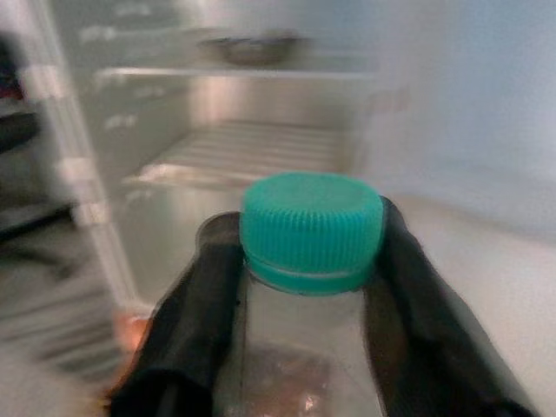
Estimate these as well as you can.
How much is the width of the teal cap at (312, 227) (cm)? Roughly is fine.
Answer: 3 cm
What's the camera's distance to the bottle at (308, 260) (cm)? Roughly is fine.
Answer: 7 cm
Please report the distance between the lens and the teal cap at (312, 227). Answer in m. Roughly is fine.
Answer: 0.06 m
